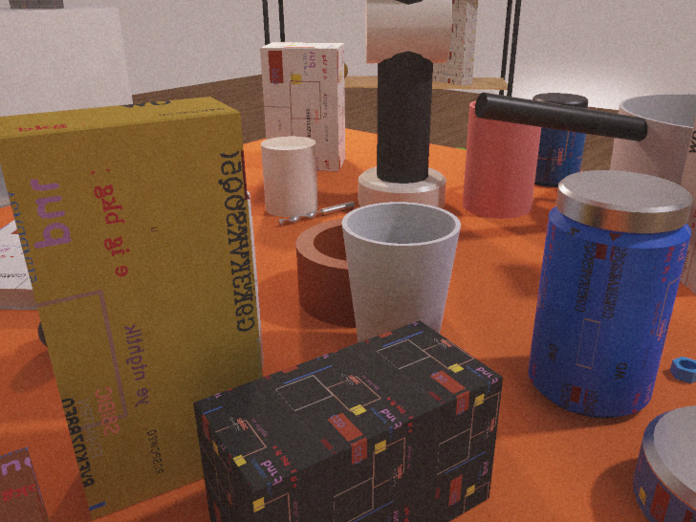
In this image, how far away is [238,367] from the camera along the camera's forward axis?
0.304 m

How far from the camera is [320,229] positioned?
1.643 feet

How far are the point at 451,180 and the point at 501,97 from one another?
258 mm

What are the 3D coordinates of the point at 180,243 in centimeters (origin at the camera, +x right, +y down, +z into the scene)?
(-7.2, -0.8, 26.5)

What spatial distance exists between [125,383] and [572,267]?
23.2 cm

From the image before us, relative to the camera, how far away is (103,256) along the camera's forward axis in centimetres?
25.2

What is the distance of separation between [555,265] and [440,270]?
0.216 ft

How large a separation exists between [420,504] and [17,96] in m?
1.803

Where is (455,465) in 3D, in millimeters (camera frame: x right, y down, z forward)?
(49, 92, 277)

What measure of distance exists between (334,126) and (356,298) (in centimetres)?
44.8

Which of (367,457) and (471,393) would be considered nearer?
(367,457)

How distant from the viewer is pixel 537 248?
581 millimetres

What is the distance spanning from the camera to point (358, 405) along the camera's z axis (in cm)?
25.5

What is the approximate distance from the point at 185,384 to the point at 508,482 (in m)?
0.170

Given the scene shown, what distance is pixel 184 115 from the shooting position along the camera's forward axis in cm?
24.9

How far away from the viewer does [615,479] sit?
31.4 centimetres

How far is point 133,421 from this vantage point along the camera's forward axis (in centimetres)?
28.7

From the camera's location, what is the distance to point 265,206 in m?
0.692

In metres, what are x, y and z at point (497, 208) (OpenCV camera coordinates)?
(0.159, -0.056, 0.648)
